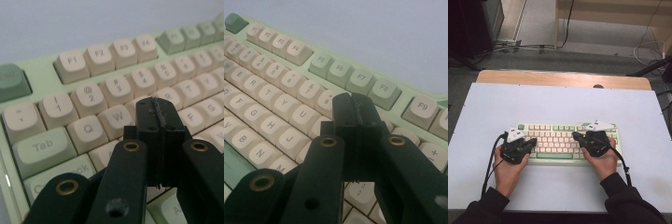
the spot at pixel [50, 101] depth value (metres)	0.11
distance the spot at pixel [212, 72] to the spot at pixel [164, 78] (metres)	0.04
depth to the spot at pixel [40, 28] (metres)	0.21
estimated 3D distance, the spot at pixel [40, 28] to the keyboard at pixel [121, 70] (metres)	0.11
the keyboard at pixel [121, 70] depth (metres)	0.14
